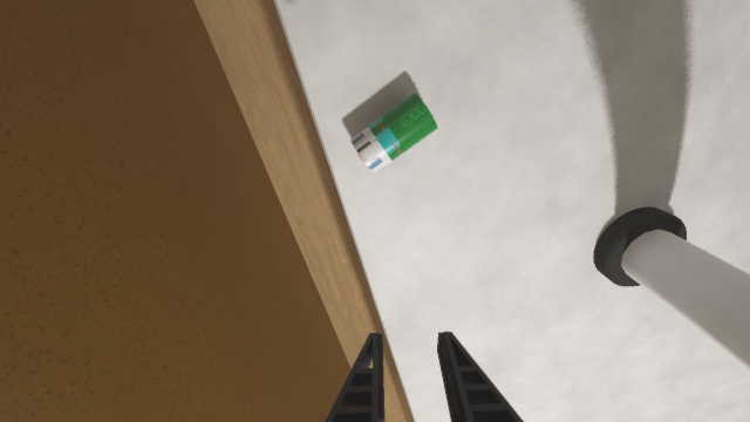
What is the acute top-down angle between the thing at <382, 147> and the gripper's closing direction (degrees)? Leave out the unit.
33
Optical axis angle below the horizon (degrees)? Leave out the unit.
64
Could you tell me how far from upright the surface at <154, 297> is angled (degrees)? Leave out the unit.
0
